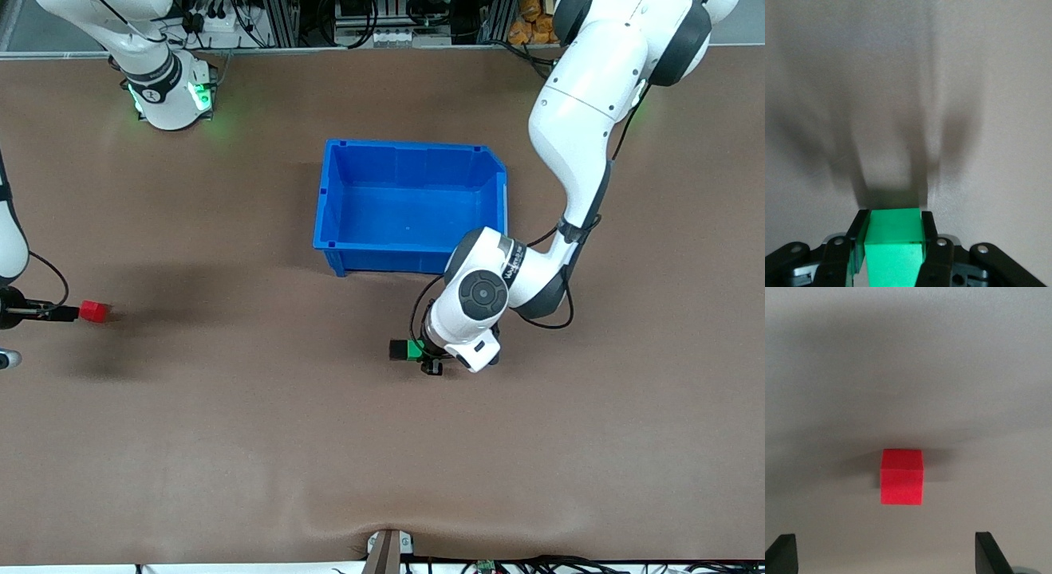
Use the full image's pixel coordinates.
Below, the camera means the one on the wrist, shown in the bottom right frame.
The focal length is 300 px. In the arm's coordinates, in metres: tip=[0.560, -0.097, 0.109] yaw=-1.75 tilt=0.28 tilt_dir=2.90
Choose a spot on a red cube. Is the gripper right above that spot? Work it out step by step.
Red cube: pixel (901, 476)
Spot straight below the gripper: (894, 449)
Offset right in the image ≈ 0.006 m
Offset up in the image ≈ -0.011 m
Image right, in the arm's axes = (cos(yaw), sin(yaw)) = (cos(-1.75), sin(-1.75)) = (-0.178, -0.984)
Image up, in the arm's axes = (-sin(yaw), cos(yaw)) = (0.984, -0.178)
Move = offset right × image right + offset up × image up = 0.006 × (-0.178, -0.984) + (-0.011) × (0.984, -0.178) = (-0.012, -0.004) m
New position = tip + move = (0.560, -0.097) + (-0.012, -0.004) = (0.548, -0.101) m
Distance to move = √((-0.012)² + (-0.004)²) = 0.013 m
Lined up (within 0.02 m)? 0.013 < 0.02, so yes
